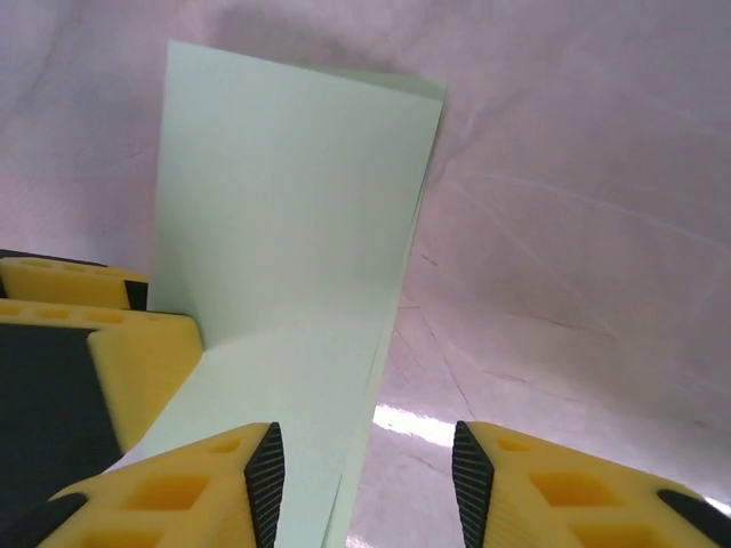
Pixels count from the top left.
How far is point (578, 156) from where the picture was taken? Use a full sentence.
The range from the camera to point (578, 156) is 97 millimeters.
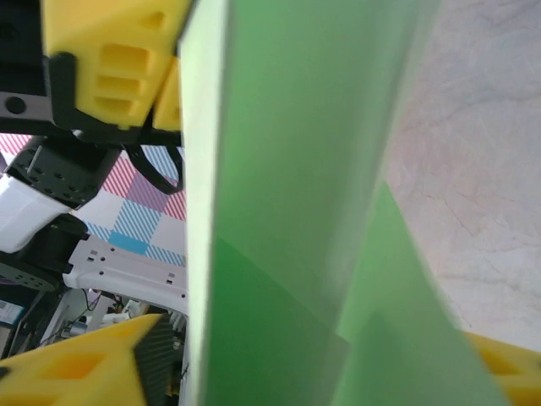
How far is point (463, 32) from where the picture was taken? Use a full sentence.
The range from the camera to point (463, 32) is 437 millimeters.
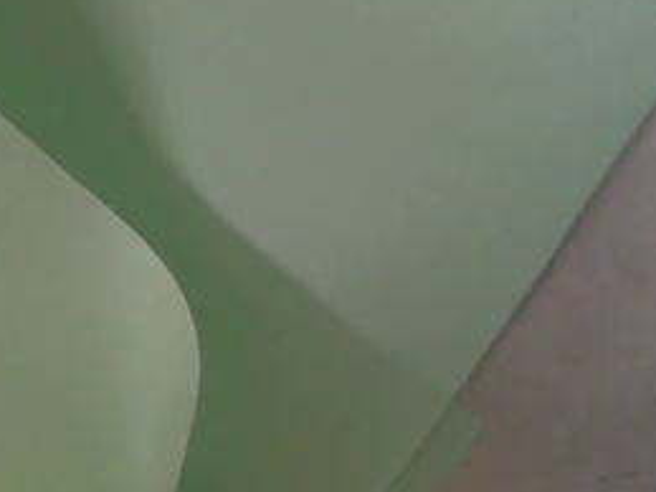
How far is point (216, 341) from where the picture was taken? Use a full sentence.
The range from the camera to point (216, 341) is 97 millimeters.
